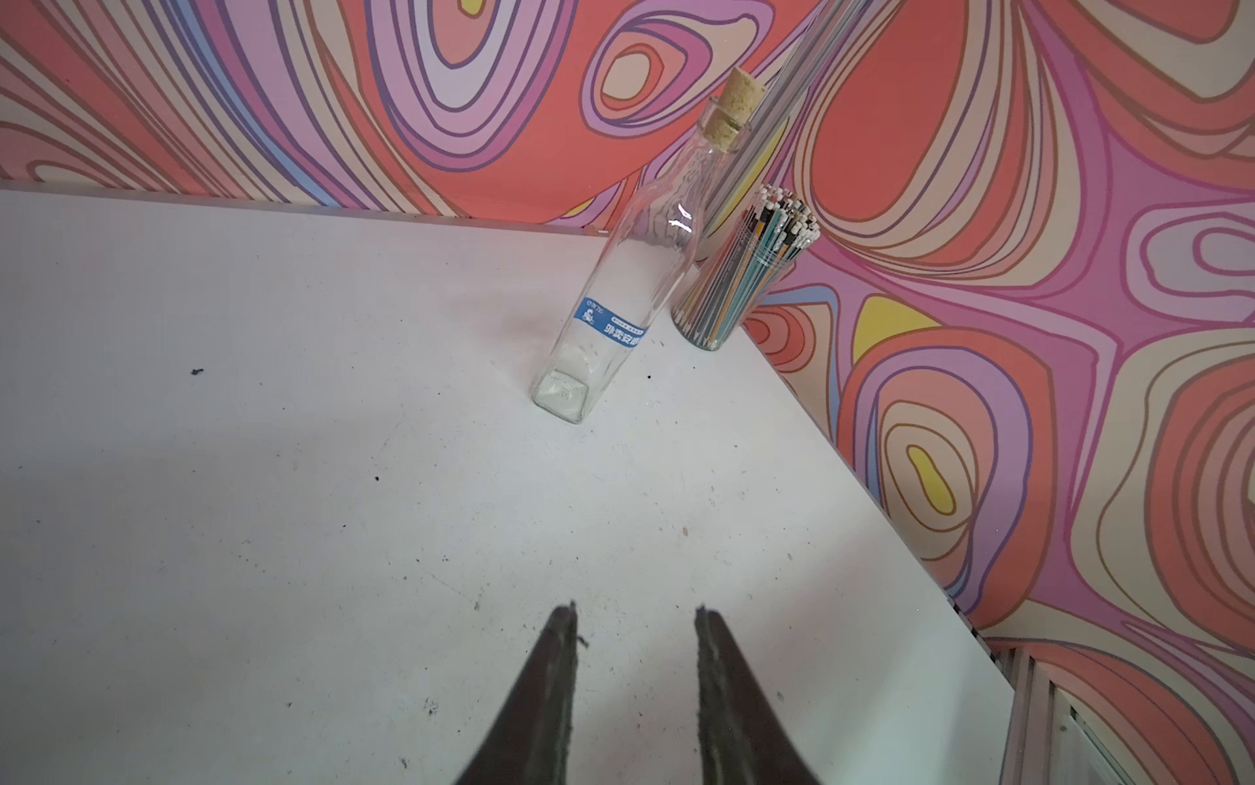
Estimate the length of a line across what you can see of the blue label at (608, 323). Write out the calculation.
Physical span: about 5.0 cm
Edges: (579, 306), (639, 341)
Apparent span = sqrt((639 - 579)^2 + (341 - 306)^2) = 69 px
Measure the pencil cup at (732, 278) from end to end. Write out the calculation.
Physical span: about 15.2 cm
Edges: (682, 334), (769, 239)
Apparent span = sqrt((769 - 682)^2 + (334 - 239)^2) = 129 px
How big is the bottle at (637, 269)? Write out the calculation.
Physical span: about 27.3 cm
Edges: (553, 413), (751, 77)
Apparent span = sqrt((751 - 553)^2 + (413 - 77)^2) = 390 px
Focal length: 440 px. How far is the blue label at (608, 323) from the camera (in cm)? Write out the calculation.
Distance = focal length * physical span / apparent span = 440 * 5.0 / 69 = 31.9 cm
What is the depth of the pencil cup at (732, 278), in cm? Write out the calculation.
Distance = focal length * physical span / apparent span = 440 * 15.2 / 129 = 51.8 cm
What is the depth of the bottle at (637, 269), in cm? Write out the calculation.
Distance = focal length * physical span / apparent span = 440 * 27.3 / 390 = 30.8 cm
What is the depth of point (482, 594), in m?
0.28
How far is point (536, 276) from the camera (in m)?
0.50
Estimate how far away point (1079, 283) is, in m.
0.47
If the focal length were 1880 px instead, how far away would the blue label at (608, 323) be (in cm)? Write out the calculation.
Distance = focal length * physical span / apparent span = 1880 * 5.0 / 69 = 136.2 cm
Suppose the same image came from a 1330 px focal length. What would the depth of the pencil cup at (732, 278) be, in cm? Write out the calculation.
Distance = focal length * physical span / apparent span = 1330 * 15.2 / 129 = 156.7 cm
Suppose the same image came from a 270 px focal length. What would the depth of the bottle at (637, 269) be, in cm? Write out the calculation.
Distance = focal length * physical span / apparent span = 270 * 27.3 / 390 = 18.9 cm
